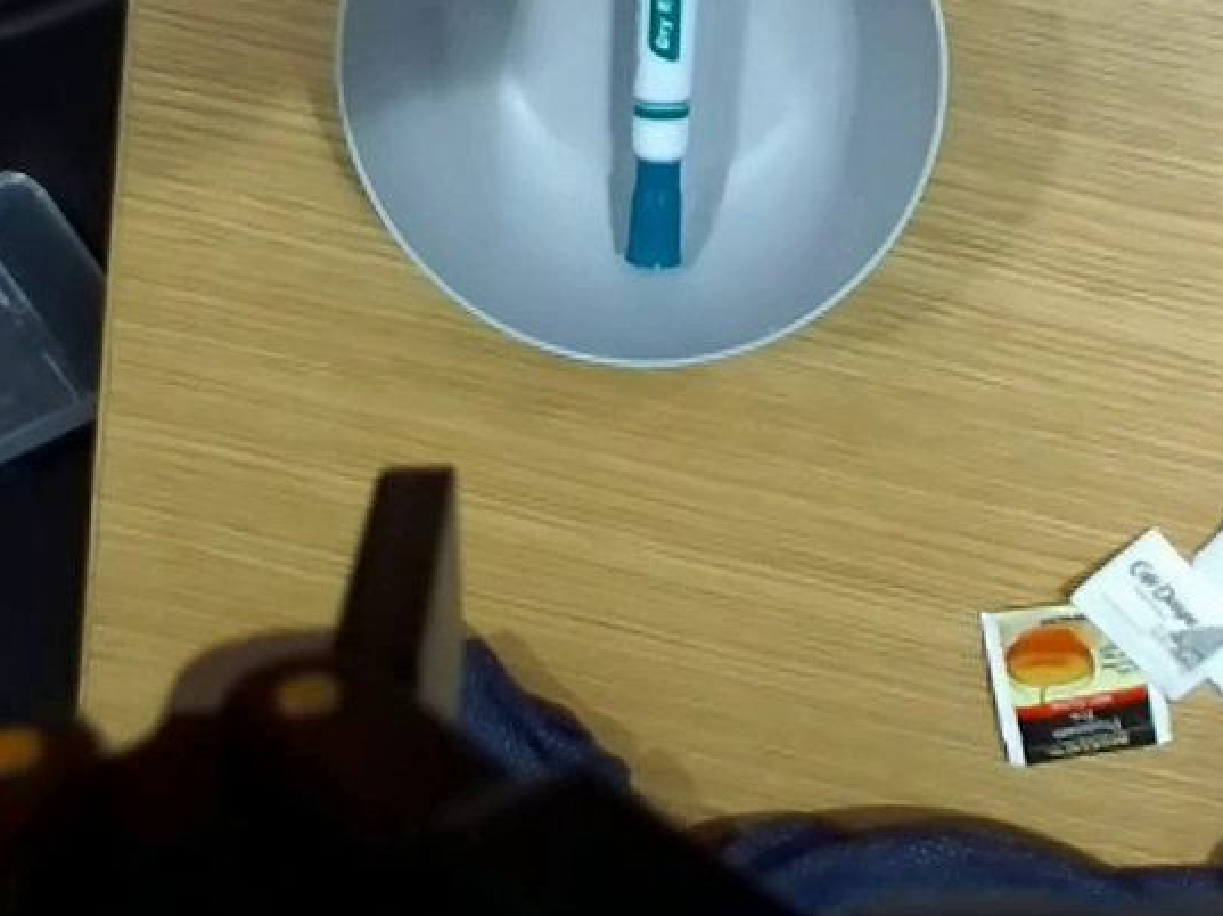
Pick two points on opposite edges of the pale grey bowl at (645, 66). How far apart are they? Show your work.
True size ~ 17.1 cm
Opposite edges: (338, 66), (944, 66)
Size in pixels = 944 - 338 = 606 px
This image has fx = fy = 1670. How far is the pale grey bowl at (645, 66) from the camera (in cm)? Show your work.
Depth = focal length * true size / size in pixels = 1670 * 17.1 / 606 = 47.1 cm
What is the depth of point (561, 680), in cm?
61.6
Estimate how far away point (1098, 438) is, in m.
0.56
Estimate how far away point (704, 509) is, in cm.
58.5
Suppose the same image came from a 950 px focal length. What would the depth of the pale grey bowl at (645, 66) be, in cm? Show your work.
Depth = focal length * true size / size in pixels = 950 * 17.1 / 606 = 26.8 cm
